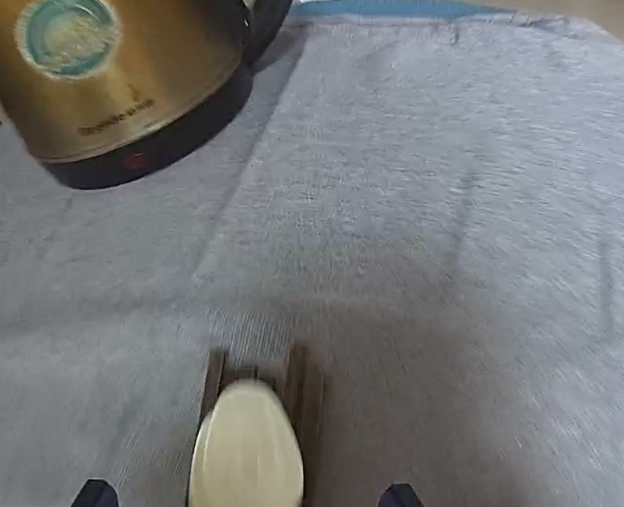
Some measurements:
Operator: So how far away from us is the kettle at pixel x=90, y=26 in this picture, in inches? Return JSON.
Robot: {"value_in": 7.9}
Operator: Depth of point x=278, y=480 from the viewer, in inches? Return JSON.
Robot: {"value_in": 5.4}
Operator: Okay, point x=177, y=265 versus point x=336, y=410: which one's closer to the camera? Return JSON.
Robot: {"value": "point x=336, y=410"}
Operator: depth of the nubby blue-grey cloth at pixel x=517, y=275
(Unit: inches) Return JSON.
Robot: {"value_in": 6.9}
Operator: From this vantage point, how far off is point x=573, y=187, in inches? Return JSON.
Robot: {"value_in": 7.8}
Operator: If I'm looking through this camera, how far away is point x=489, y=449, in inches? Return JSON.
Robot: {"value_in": 5.4}
